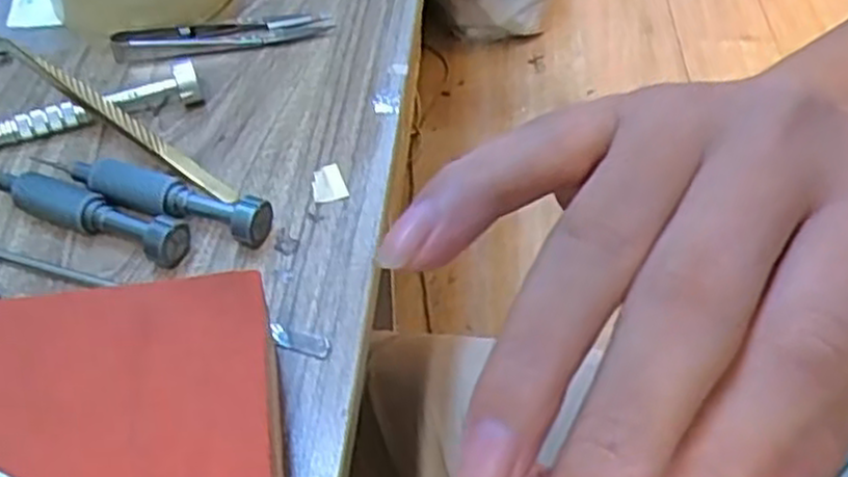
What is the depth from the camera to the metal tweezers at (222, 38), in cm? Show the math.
Edge pixels: (112, 48), (335, 26)
Physical size across the view: about 10.9 cm
Apparent size = sqrt((335 - 112)^2 + (48 - 26)^2) = 224 px
Focal length: about 820 px
Depth = focal length * physical size / apparent size = 820 * 10.9 / 224 = 39.9 cm
